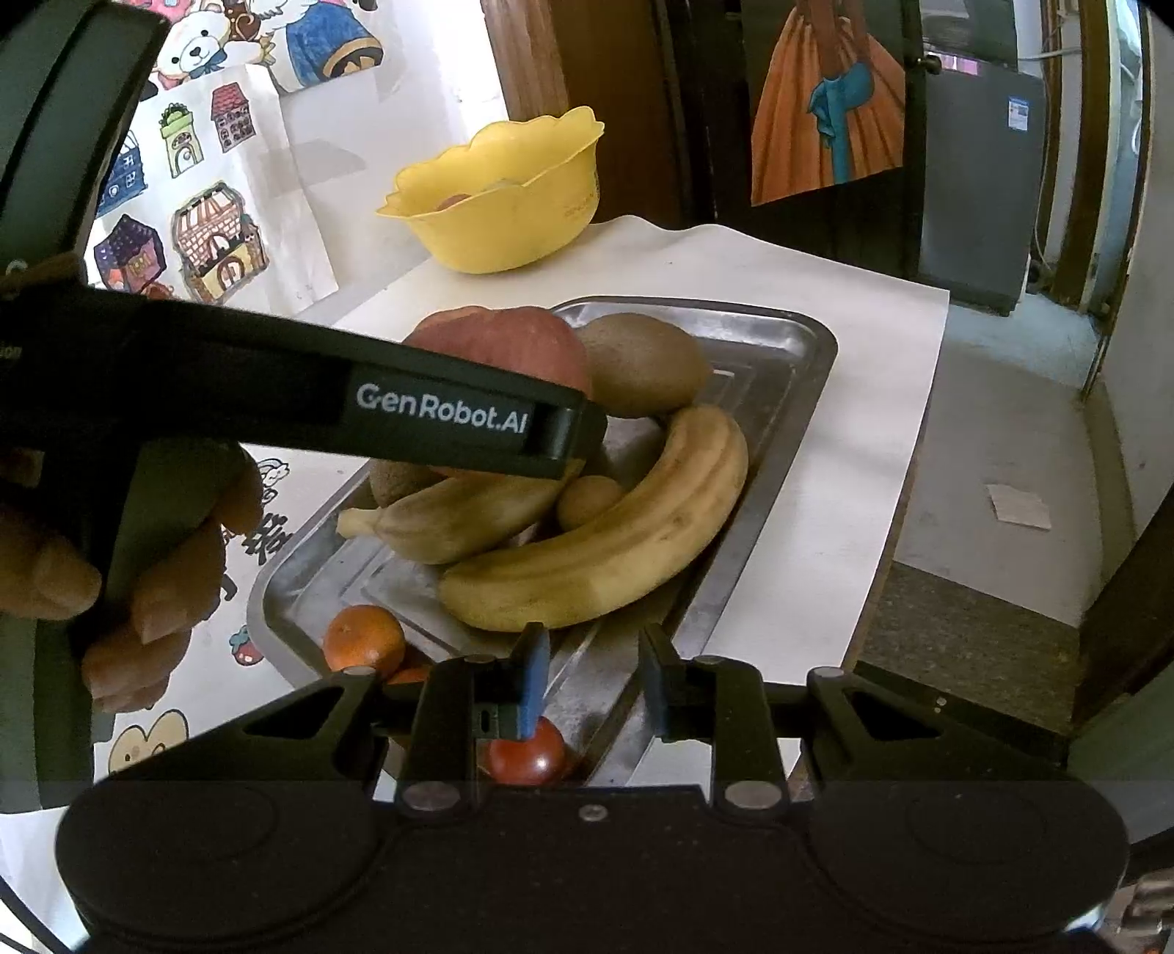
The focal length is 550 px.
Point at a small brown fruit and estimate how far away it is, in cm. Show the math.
Location: (588, 499)
Edges: (556, 517), (613, 480)
Size in pixels = sqrt((613 - 556)**2 + (517 - 480)**2) = 68 px
Physical size ~ 2.8 cm
Distance = focal length * physical size / size in pixels = 550 * 2.8 / 68 = 22.6 cm
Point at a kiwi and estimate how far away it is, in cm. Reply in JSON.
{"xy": [646, 360], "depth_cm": 22.4}
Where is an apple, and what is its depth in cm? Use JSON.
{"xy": [514, 342], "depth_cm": 15.9}
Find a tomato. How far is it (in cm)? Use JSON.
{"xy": [527, 759], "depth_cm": 15.5}
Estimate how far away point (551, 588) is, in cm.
18.7
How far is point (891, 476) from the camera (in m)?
0.222
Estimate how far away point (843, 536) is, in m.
0.208
